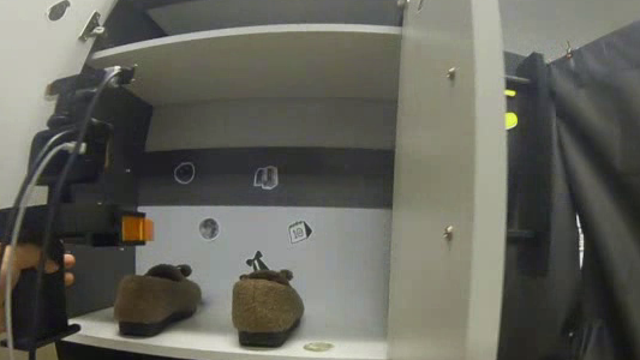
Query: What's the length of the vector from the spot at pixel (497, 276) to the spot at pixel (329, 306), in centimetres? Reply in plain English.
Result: The real-world distance between the spot at pixel (497, 276) and the spot at pixel (329, 306) is approximately 55.8 centimetres.
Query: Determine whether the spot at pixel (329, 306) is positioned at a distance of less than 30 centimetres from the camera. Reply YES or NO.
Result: NO
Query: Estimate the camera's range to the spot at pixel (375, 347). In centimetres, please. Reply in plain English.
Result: The spot at pixel (375, 347) lies at roughly 43.1 centimetres from the camera.
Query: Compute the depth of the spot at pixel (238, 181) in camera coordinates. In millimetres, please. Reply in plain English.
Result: The distance from the camera to the spot at pixel (238, 181) is 713 millimetres.
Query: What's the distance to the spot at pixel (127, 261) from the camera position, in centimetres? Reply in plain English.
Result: Relative to the camera, the spot at pixel (127, 261) sits at a depth of 67.0 centimetres.
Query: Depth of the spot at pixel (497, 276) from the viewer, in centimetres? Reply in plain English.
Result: The distance between the lens and the spot at pixel (497, 276) is 14.2 centimetres.
